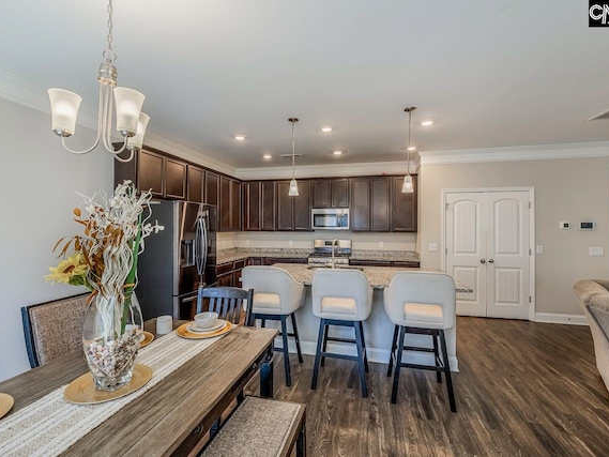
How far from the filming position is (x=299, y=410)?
4.71 ft

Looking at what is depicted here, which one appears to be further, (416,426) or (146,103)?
(146,103)

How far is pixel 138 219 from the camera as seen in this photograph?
1266mm

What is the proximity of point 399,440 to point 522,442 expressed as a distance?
0.80 m

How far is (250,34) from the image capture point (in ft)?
5.69

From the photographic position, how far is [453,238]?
4548 millimetres

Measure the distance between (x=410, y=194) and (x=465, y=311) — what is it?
202 centimetres

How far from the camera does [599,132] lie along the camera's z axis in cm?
362

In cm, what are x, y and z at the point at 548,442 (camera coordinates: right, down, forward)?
(160, 141, 195)

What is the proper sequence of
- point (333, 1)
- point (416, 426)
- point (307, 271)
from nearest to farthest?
1. point (333, 1)
2. point (416, 426)
3. point (307, 271)

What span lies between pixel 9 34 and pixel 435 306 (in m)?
3.47

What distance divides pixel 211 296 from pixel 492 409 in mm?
2328

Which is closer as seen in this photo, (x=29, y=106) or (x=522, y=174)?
(x=29, y=106)

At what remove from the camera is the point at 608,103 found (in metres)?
2.76

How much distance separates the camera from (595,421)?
7.07 ft

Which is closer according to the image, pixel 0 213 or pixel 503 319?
pixel 0 213

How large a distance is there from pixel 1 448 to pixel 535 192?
5610mm

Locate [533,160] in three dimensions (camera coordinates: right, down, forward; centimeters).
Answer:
(332, -99, 431)

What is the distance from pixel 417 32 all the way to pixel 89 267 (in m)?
2.09

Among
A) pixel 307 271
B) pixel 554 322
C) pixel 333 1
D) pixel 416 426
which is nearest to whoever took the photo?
pixel 333 1

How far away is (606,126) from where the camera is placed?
3425mm

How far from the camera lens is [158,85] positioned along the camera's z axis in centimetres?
233

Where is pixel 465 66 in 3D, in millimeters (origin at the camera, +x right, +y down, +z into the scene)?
(1146, -1156, 2112)
